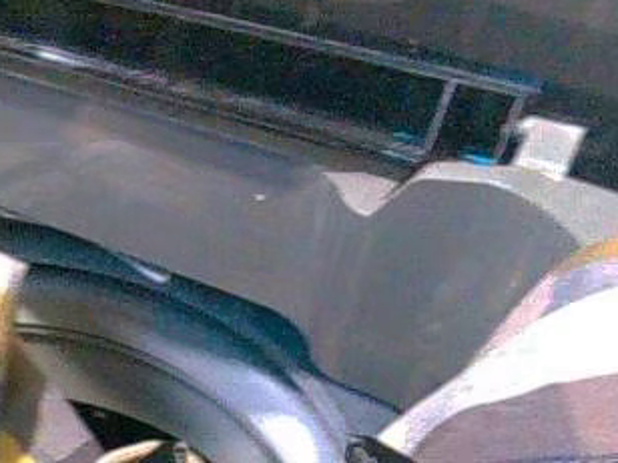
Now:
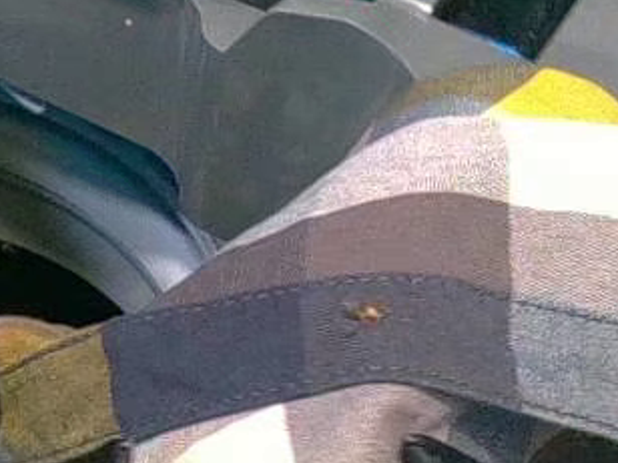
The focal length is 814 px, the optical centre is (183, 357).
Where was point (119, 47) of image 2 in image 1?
[250, 219]
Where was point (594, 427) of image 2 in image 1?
out of view
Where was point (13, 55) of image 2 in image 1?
[139, 231]
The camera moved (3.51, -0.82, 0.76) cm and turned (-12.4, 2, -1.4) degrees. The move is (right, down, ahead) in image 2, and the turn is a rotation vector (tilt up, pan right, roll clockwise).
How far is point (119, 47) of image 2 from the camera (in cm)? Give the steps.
In image 1: (250, 219)
Lens distortion: small
With the camera's turn undone = (250, 219) rotated by (12.4, -2, 1.4) degrees = (230, 30)
Shift in x = 230 - 119 = 111 px
Pixels from centre = 230 - 183 = 47 px
Depth = (focal length × move right - pixels from centre × move ahead) / shift = (814 × 3.51 - 47 × 0.76) / 111 = (2857.14 - 35.72) / 111 = 2821.42 / 111 = 25.4 cm
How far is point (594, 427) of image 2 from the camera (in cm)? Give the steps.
In image 1: out of view, so can't triangulate
Depth by eye ≈ 10.5 cm
